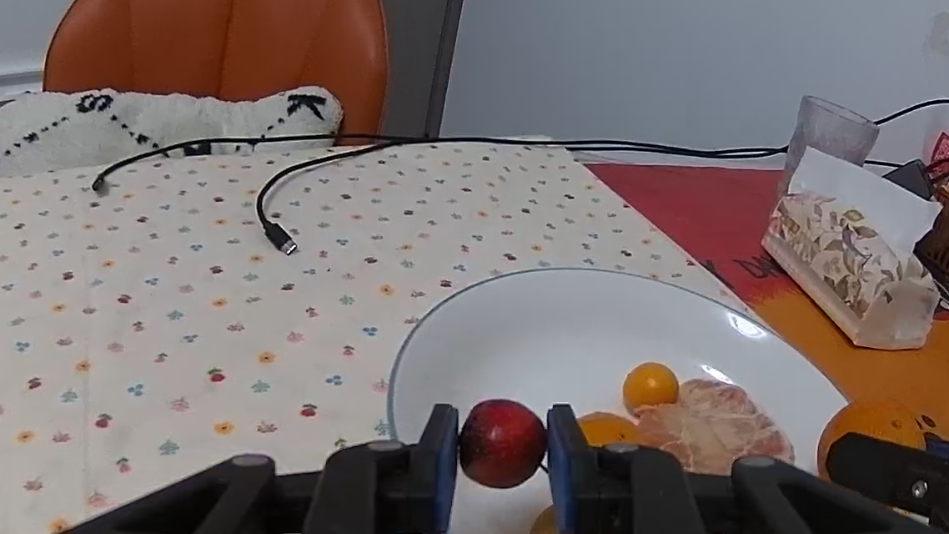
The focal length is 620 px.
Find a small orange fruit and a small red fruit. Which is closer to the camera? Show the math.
Small orange fruit: at (649, 386), depth ≈ 26.3 cm
Small red fruit: at (501, 443), depth ≈ 13.6 cm
Depths: 13.6 < 26.3
Closer to the camera: small red fruit
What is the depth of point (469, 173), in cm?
48.5
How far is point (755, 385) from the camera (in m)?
0.284
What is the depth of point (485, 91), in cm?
162.8
